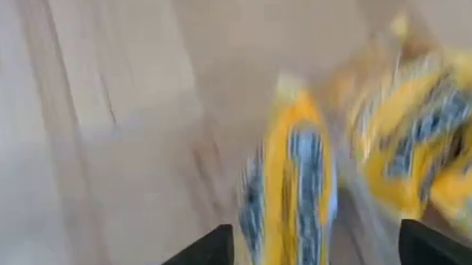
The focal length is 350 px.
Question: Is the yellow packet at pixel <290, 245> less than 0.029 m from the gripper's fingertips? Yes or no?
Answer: No.

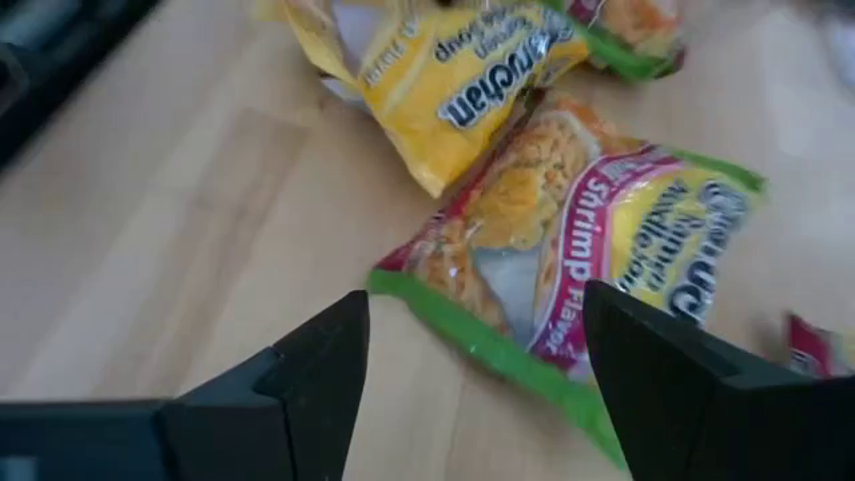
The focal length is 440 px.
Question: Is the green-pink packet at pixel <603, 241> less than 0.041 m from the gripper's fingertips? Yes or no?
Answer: No.

